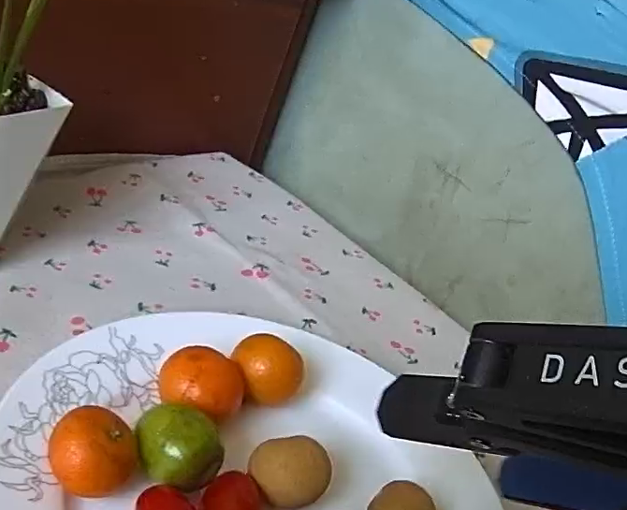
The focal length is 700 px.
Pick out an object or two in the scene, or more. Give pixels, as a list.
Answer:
- white plate [430, 472]

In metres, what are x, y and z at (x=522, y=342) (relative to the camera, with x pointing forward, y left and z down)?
(0.140, -0.044, 0.017)

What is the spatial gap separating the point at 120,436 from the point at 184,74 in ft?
0.950

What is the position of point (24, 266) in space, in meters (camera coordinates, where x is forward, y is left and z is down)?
(0.324, 0.141, 0.003)

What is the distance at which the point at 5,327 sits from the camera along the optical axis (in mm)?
278

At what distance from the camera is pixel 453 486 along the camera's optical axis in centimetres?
27.5

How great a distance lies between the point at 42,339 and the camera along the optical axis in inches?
11.11

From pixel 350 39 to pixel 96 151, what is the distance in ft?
0.638

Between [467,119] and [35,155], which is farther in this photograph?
[467,119]

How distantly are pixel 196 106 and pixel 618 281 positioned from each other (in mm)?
290

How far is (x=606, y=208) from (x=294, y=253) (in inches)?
7.25

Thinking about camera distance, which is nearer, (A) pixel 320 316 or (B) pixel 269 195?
(A) pixel 320 316

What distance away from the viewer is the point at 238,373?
262 millimetres

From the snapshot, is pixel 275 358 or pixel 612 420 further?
pixel 275 358

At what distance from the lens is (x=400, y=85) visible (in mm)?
464

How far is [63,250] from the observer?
13.66 inches

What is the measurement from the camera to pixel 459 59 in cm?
42.9

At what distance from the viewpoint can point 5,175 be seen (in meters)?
0.289
